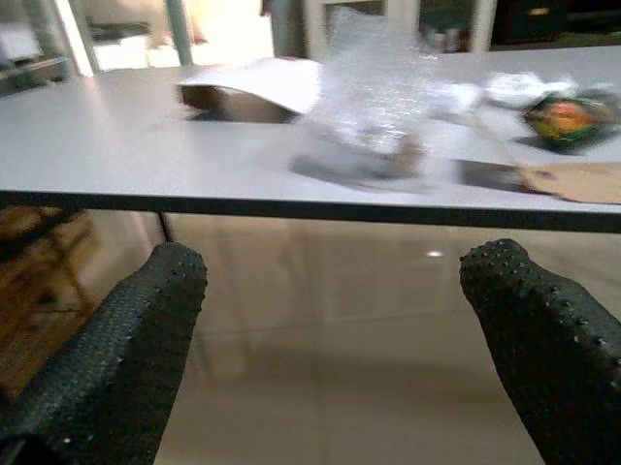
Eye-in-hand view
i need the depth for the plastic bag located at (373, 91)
30.7 centimeters.

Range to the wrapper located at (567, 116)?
31.9 centimeters.

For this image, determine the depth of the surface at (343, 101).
30.7 centimeters.

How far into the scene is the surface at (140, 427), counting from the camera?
6.3 centimeters.

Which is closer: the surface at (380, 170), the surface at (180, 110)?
The surface at (380, 170).

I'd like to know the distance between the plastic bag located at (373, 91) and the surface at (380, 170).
6.6 centimeters.

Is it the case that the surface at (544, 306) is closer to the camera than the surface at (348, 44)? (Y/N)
Y.

